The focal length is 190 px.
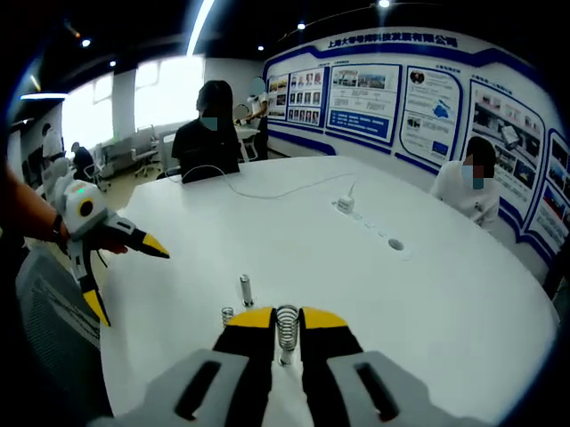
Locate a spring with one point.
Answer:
(286, 326)

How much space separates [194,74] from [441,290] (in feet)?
16.181

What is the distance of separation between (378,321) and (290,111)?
12.550 ft

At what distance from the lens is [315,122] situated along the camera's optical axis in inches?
111.42

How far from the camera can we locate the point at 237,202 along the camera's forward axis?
49.1 cm

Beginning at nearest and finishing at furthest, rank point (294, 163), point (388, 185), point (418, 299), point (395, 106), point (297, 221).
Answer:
1. point (418, 299)
2. point (297, 221)
3. point (388, 185)
4. point (294, 163)
5. point (395, 106)

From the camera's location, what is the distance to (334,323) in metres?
0.082

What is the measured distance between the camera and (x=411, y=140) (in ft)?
5.301

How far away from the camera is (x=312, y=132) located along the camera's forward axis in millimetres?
2990

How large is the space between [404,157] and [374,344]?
2.194m

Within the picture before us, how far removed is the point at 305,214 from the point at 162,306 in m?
0.369

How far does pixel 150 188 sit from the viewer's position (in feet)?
1.808

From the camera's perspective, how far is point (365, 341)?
0.197m

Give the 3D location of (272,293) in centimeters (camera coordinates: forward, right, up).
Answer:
(26.3, -2.4, -10.9)

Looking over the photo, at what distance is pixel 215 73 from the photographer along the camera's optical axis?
309.7cm

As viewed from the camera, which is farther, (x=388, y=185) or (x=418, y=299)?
(x=388, y=185)

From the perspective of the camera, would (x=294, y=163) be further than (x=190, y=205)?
Yes

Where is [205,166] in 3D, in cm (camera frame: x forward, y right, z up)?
(60.0, -29.4, 18.9)
